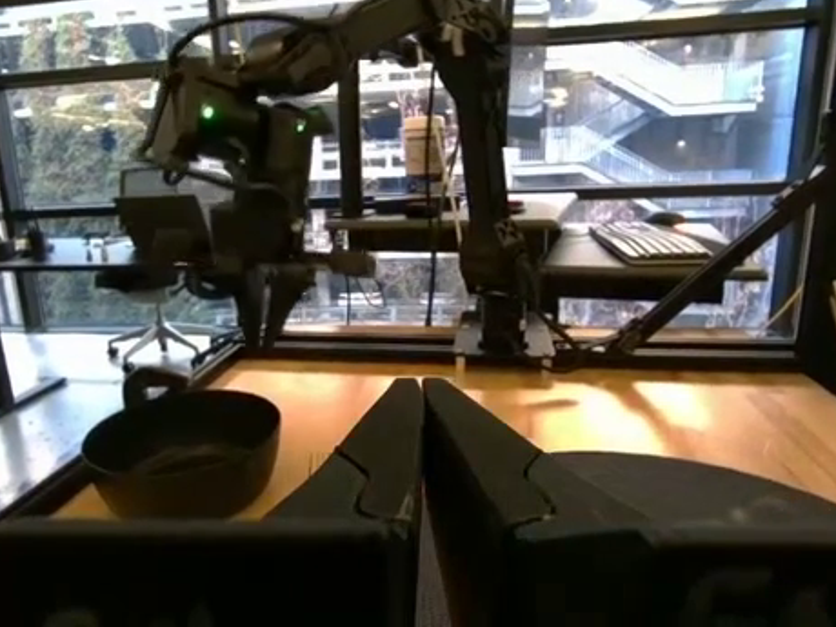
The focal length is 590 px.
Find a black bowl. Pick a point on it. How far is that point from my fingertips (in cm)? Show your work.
Where the fingertips would meet: at (421, 408), depth ≈ 11.0 cm
Black bowl: at (182, 453), depth ≈ 56.7 cm
Forward = object depth - fingertip depth = 56.7 - 11.0 = 45.7 cm
Right of the fingertips ≈ -18.8 cm
Down from the fingertips ≈ 12.4 cm
Straight-line distance = √(forward² + right² + down²) = √(45.7² + (-18.8)² + 12.4²) = 50.9 cm
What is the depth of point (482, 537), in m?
0.068
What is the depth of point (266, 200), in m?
0.482
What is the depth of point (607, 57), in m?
2.971
